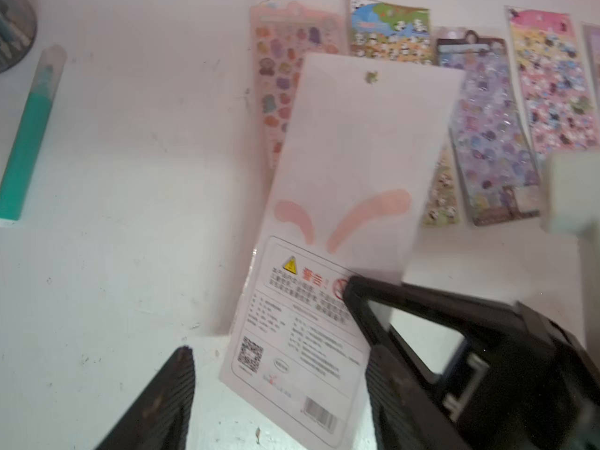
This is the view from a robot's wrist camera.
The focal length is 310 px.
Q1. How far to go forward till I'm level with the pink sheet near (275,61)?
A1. Approximately 25.9 cm.

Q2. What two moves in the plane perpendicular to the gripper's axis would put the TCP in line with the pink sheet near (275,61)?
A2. Left: 0.2 cm, up: 5.6 cm.

